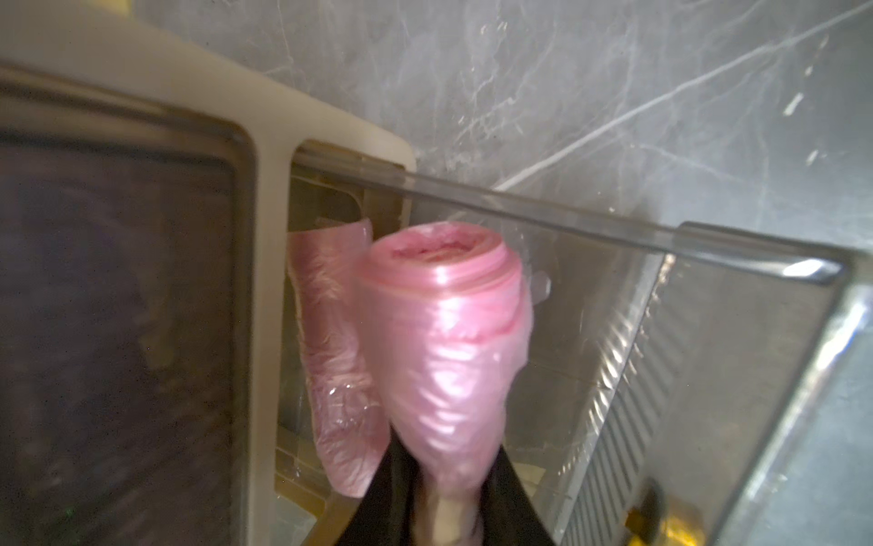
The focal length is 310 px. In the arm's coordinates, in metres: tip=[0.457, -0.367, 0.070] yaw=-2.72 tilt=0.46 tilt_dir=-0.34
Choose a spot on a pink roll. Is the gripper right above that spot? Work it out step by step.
Pink roll: at (350, 422)
Where the gripper would land: (439, 437)
Error right in the picture ≈ -0.039 m
Error up in the picture ≈ -0.009 m (measured parallel to the ground, though from here the point appears above the landing spot)
Picture right, in the arm's axes = (cos(yaw), sin(yaw)) = (cos(-2.72), sin(-2.72)) = (-0.912, -0.409)
Picture up, in the arm's axes = (-sin(yaw), cos(yaw)) = (0.409, -0.912)
Move = error right × picture right + error up × picture up = -0.039 × (-0.912, -0.409) + (-0.009) × (0.409, -0.912) = (0.032, 0.024) m
Target = tip + move = (0.457, -0.367) + (0.032, 0.024) = (0.489, -0.343) m
Length of the move = √(0.032² + 0.024²) = 0.040 m
Lined up (within 0.02 m)? 0.040 ≥ 0.02, so no
